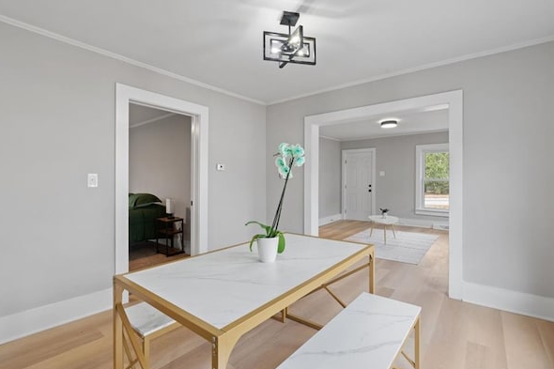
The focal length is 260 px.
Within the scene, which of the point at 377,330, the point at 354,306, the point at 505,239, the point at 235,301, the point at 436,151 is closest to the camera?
the point at 235,301

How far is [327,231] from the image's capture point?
6107 mm

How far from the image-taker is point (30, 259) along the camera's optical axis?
6.96ft

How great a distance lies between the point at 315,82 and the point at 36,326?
11.7 feet

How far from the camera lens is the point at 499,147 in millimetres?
2446

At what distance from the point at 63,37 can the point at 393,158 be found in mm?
6868

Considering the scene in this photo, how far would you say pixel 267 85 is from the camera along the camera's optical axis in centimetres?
343

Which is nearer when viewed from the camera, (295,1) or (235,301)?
(235,301)

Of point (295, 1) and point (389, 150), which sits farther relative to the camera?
point (389, 150)

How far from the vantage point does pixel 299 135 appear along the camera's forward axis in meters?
3.86

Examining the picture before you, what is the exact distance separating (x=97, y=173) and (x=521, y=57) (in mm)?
3991

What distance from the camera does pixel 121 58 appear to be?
2611 millimetres

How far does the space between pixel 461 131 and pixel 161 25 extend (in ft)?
9.46

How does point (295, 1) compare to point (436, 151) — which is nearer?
point (295, 1)

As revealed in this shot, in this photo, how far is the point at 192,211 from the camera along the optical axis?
3355 mm

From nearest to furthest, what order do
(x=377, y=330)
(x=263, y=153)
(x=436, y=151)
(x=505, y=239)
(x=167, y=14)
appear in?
1. (x=377, y=330)
2. (x=167, y=14)
3. (x=505, y=239)
4. (x=263, y=153)
5. (x=436, y=151)

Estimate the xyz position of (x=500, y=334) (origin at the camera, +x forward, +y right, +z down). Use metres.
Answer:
(2.02, 1.72, 1.16)

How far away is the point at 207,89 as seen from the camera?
3412 mm

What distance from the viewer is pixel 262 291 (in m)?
1.11

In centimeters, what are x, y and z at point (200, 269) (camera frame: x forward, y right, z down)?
(139, -40, 44)

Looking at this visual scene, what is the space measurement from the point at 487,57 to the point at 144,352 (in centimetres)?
354

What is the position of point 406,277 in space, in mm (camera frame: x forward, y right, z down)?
(3237, 1590, 1145)

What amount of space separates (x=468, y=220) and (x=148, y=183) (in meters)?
5.26
